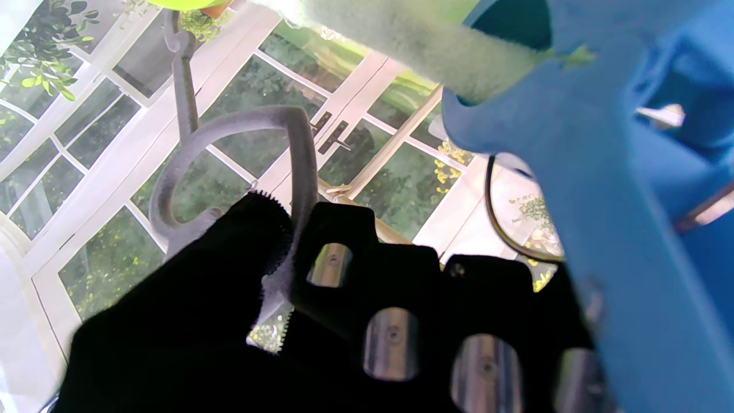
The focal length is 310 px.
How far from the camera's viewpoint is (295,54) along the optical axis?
64.2cm

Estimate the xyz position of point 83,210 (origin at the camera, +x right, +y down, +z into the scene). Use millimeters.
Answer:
(-581, 6, 615)

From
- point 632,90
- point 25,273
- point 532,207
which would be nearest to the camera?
point 632,90

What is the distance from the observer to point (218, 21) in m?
0.71

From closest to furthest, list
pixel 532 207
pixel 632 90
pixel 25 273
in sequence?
pixel 632 90, pixel 532 207, pixel 25 273

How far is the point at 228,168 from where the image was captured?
583 millimetres

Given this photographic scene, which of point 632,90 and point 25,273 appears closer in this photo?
point 632,90

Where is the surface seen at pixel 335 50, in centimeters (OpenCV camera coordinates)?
(-8.0, -31.8, 63.0)

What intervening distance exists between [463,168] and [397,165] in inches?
4.15

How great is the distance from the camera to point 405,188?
49.8 cm

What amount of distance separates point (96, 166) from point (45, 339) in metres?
0.33

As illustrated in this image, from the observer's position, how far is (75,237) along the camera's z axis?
1.964 ft

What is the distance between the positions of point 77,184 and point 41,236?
12.0 centimetres

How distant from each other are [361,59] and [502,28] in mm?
580

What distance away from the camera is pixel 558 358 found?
6.0 centimetres

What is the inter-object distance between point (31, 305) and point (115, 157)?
1.018 ft

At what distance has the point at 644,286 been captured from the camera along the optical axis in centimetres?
5.3

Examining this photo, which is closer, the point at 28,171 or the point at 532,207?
the point at 532,207

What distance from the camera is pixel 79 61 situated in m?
0.75

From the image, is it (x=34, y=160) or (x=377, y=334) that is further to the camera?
(x=34, y=160)

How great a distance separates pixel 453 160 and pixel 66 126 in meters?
0.86

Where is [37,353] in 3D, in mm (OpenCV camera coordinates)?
(-583, 250, 529)

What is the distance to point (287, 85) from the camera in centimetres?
61.8
